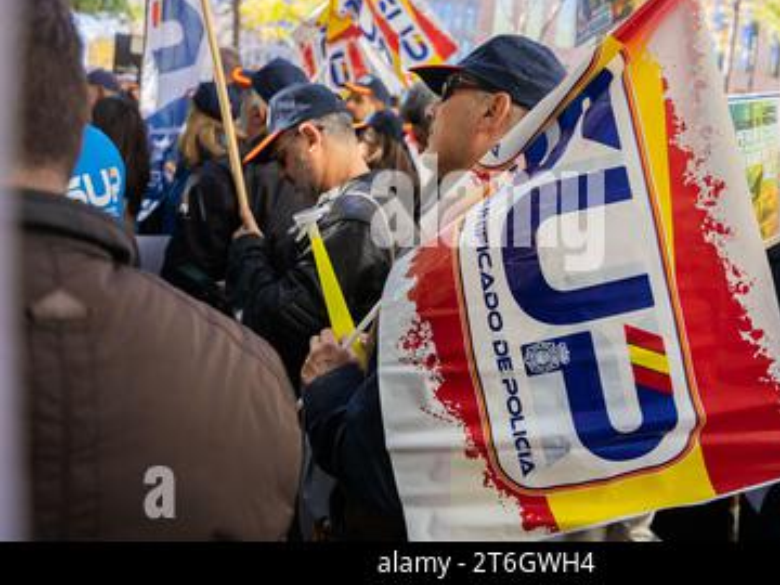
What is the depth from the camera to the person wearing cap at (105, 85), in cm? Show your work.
Edge pixels: (93, 68), (93, 107)
Physical span parallel to the image plane ~ 29.2 cm
Span in the image = 107 - 68 = 39 px
Focal length ~ 980 px
Depth = focal length * physical span / span in the image = 980 * 29.2 / 39 = 733.7 cm
